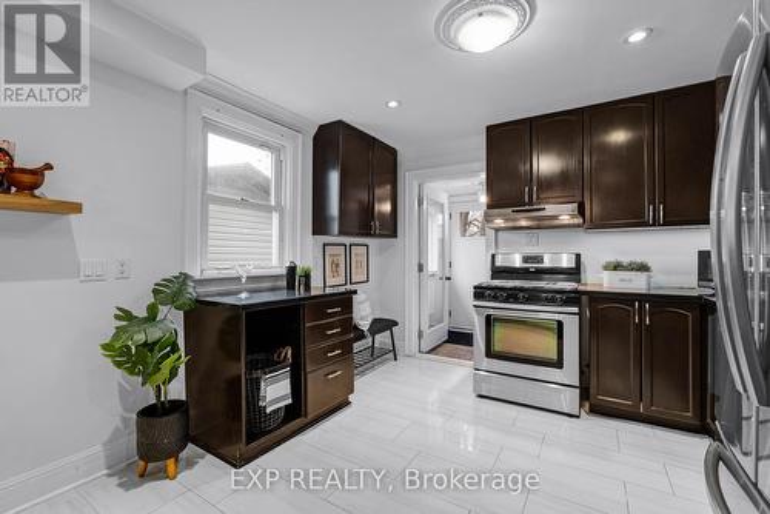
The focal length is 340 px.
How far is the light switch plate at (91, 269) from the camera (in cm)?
192.3
